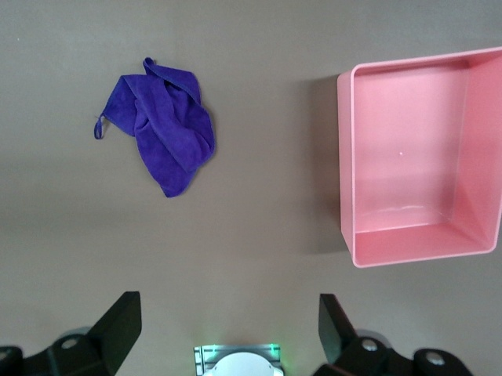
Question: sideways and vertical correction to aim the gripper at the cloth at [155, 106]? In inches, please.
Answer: 5.6 inches to the left, then 6.1 inches up

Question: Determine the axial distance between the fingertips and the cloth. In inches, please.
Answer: approximately 13.6 inches

